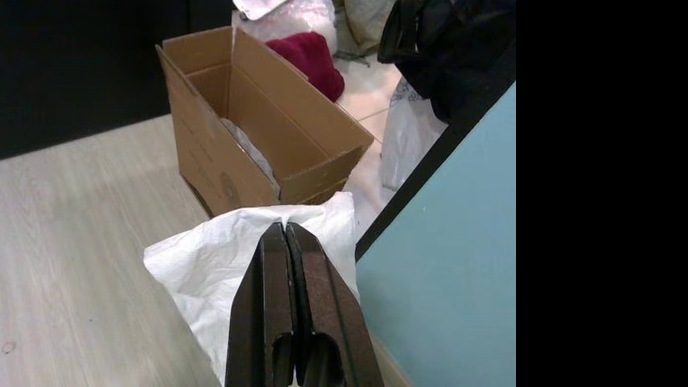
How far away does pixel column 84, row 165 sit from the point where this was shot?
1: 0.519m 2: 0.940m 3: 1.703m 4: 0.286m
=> 2
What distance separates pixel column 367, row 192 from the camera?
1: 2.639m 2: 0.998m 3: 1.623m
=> 2
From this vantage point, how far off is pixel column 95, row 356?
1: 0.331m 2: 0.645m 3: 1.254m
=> 2
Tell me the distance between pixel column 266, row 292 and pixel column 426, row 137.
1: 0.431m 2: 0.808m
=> 2
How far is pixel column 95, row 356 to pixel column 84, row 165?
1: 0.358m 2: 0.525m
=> 2
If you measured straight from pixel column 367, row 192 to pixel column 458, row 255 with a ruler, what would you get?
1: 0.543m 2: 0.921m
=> 1
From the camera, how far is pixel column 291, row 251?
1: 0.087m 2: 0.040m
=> 1
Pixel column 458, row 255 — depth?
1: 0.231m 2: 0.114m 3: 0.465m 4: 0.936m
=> 3
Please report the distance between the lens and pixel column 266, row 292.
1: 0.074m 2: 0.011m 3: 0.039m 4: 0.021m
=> 1
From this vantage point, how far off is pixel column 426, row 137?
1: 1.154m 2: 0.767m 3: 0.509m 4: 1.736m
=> 2
